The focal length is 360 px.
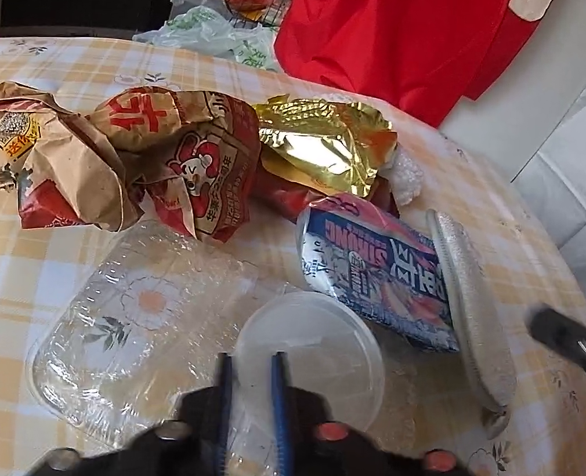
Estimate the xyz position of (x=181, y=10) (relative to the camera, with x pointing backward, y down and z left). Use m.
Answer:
(-1.079, -0.856, 0.377)

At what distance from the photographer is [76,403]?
0.112 metres

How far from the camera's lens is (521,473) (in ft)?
0.588

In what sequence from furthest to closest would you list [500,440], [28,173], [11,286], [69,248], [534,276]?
[534,276], [500,440], [69,248], [11,286], [28,173]

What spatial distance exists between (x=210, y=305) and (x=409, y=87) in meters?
0.480

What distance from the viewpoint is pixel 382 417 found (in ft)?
0.552

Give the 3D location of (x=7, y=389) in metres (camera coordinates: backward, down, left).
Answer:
(-0.100, 0.060, 0.114)

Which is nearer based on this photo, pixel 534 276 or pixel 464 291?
pixel 464 291

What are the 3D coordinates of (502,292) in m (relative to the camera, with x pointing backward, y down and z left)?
(-0.317, 0.050, -0.216)

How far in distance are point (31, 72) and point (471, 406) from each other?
46.6 centimetres

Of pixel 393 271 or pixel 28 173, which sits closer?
pixel 28 173

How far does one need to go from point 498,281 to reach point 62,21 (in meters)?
1.966

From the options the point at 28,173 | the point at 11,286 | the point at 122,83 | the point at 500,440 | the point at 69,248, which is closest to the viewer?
the point at 28,173

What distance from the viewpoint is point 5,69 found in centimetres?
24.0

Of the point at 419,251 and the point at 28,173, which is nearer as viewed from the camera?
the point at 28,173

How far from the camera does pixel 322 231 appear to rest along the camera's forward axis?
7.16 inches

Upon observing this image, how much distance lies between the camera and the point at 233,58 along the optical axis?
936 millimetres

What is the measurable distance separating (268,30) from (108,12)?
3.183 ft

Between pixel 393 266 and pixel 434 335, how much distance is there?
0.048 metres

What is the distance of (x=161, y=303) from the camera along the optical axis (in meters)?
0.148

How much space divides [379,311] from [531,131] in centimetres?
69.3

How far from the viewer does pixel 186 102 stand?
153 mm

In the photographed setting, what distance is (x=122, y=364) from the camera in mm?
126
